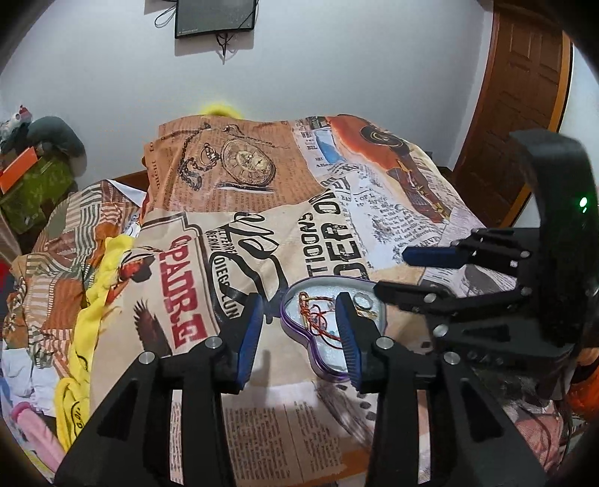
[INFO] nearer of the surface at (228,239) and the surface at (406,187): surface at (228,239)
[INFO] the surface at (366,76) depth beyond the surface at (131,114) (cm): 26.0
[INFO] camera-to-surface at (344,285) distance (cm): 22.2
[INFO] sensor-to-surface at (316,332) distance (cm): 18.4
[INFO] depth to the surface at (253,148) (cm): 51.5
